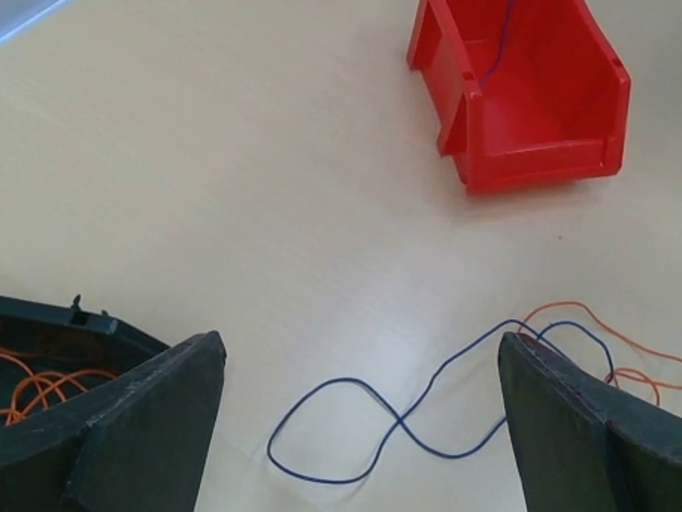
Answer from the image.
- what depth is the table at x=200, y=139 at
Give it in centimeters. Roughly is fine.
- roughly 43 centimetres
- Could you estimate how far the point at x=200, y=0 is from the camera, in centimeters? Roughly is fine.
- roughly 50 centimetres
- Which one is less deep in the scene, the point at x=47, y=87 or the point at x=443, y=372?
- the point at x=443, y=372
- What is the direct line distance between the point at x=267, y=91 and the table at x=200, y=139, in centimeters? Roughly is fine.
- roughly 7 centimetres
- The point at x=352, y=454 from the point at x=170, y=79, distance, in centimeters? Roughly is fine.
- roughly 31 centimetres
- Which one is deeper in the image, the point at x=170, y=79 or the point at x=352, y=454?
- the point at x=170, y=79
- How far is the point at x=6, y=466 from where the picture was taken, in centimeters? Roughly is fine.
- roughly 7 centimetres
